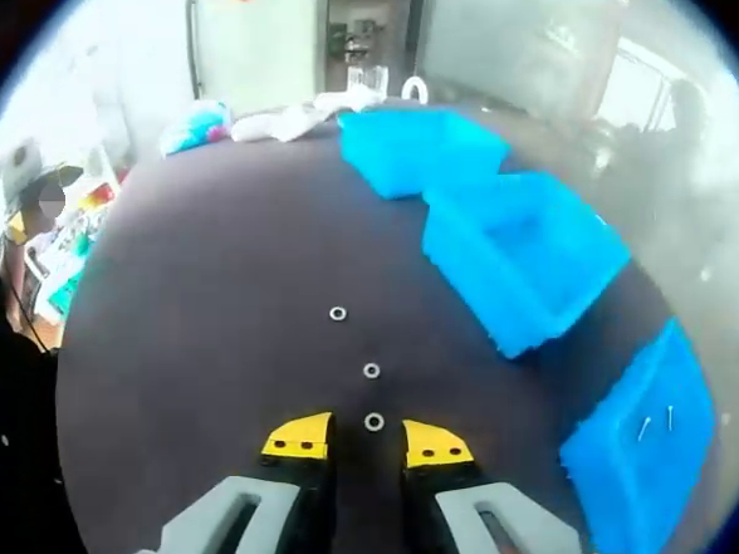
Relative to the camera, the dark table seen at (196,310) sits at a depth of 155mm.
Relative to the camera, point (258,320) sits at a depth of 154mm.
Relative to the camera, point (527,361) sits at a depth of 144mm.
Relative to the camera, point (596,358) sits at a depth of 143mm.
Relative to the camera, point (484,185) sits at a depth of 181mm.
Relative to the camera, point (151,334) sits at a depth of 140mm.
